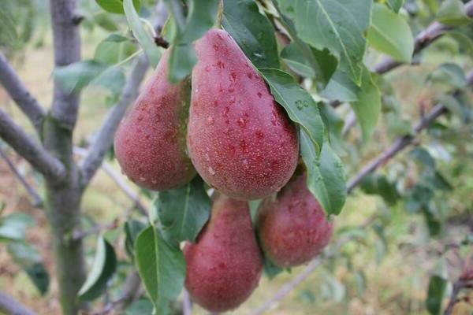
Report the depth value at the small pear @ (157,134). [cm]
Looks like 48.9 centimetres.
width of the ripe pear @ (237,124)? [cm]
6.0 centimetres or so.
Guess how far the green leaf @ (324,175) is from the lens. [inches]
Somewhere near 19.0 inches.
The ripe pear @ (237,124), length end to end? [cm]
My estimate is 10.5 centimetres.
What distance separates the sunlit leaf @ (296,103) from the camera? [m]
Estimated at 0.442 metres.
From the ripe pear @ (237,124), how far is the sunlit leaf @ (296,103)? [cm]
Somewhere around 3.7 centimetres.
